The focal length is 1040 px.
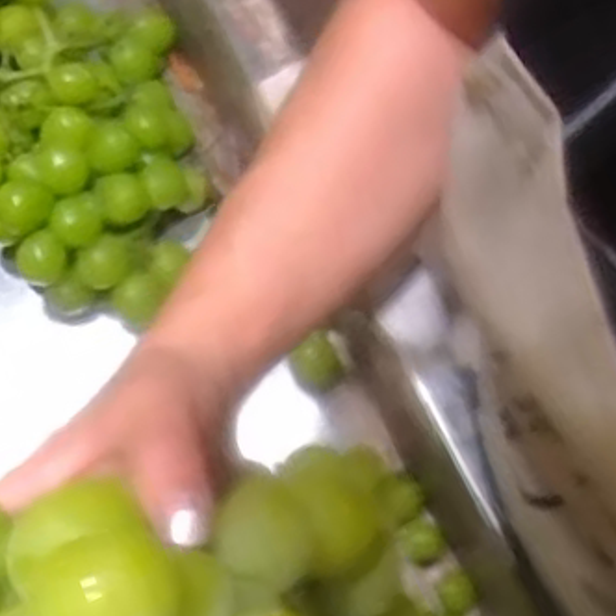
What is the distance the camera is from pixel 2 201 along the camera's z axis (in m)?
0.517

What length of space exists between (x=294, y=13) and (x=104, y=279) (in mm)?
1503

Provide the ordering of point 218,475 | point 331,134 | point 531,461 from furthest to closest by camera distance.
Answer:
1. point 331,134
2. point 531,461
3. point 218,475

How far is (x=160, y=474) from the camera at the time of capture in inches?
10.60

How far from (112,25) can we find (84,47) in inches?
0.81

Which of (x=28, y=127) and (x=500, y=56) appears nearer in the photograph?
(x=500, y=56)

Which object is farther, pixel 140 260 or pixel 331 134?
pixel 140 260

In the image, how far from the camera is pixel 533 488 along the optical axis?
337mm

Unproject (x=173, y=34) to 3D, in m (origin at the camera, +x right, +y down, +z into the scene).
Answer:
(-0.080, -0.162, 0.606)

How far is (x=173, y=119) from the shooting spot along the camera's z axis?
0.584 m

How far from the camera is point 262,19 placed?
541mm

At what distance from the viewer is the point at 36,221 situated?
1.696ft

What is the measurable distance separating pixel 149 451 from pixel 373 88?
0.177 metres

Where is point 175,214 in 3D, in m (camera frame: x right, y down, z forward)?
(-0.073, -0.052, 0.575)

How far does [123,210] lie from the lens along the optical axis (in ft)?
1.743

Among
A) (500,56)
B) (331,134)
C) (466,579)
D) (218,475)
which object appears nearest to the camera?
(500,56)

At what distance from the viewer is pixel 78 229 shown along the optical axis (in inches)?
20.45

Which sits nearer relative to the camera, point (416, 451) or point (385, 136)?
point (385, 136)

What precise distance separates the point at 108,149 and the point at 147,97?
0.067m

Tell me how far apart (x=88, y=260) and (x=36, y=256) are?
1.00 inches

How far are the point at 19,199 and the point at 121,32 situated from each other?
13.7 centimetres

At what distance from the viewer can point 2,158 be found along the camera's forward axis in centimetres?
54.2

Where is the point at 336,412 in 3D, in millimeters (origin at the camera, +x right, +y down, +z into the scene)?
(15, 54, 539)
